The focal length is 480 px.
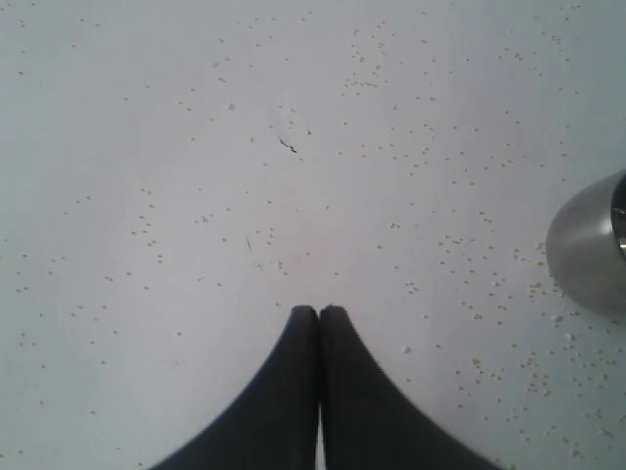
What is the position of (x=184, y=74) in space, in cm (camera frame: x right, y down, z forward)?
(-8.8, -9.6, 33.5)

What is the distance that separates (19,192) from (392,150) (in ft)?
0.80

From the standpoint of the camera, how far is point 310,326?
103mm

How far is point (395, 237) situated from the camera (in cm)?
29.9

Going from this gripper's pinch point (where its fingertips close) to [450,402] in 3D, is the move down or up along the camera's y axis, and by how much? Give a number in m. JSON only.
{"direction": "down", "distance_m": 0.075}

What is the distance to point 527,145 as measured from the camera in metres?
0.31

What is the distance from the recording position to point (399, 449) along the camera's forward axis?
0.06 meters

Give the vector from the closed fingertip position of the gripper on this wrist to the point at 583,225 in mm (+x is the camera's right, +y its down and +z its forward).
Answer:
(132, -26, 119)

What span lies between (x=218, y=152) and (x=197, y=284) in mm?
87

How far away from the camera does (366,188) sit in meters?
0.31

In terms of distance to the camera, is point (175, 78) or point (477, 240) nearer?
point (477, 240)

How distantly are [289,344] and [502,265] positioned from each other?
0.756 feet

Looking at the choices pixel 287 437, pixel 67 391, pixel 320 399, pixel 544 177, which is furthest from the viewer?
pixel 544 177

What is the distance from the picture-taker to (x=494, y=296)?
287 mm

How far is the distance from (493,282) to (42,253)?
27.7 cm

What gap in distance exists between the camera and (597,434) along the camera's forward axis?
26.6 cm

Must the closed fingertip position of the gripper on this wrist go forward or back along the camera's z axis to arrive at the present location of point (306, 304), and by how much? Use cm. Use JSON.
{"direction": "forward", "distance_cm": 17.0}

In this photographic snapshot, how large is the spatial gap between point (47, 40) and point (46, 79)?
32 millimetres

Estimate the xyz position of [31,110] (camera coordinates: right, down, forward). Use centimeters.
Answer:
(-19.0, -7.0, 33.0)

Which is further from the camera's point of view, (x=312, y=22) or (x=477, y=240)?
(x=312, y=22)

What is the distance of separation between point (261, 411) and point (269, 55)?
0.983ft

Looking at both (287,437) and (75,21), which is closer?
(287,437)

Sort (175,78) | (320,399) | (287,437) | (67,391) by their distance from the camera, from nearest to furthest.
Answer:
(287,437) < (320,399) < (67,391) < (175,78)

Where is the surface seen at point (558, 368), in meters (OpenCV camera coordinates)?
(0.140, 0.088, 0.276)

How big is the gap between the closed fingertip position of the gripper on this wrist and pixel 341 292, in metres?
0.17

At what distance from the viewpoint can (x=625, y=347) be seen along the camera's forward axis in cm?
27.8

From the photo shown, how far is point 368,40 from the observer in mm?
338
